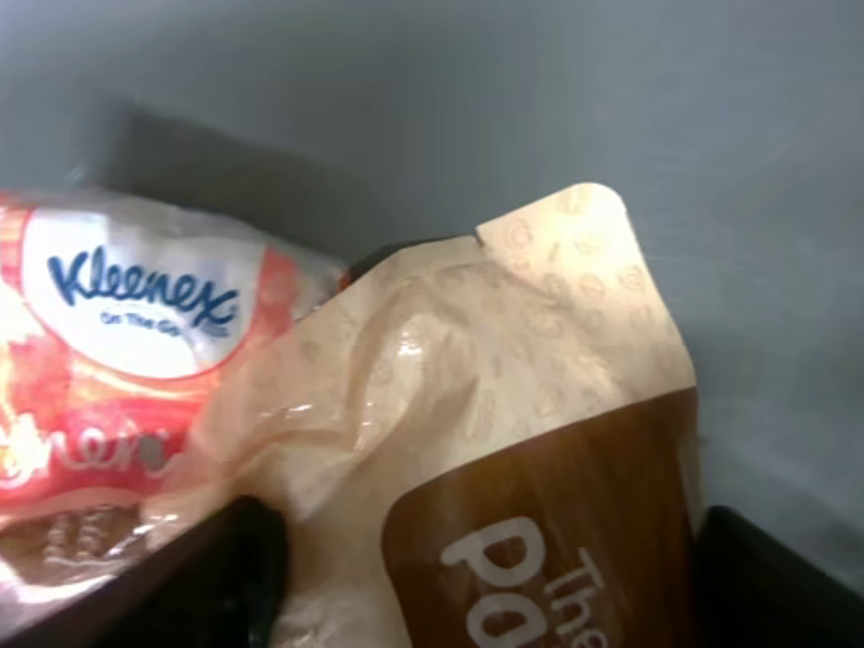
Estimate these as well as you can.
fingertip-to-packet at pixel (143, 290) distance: 6 centimetres.
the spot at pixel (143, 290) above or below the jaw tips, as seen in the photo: Above.
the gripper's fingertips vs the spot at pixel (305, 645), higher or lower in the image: Higher.
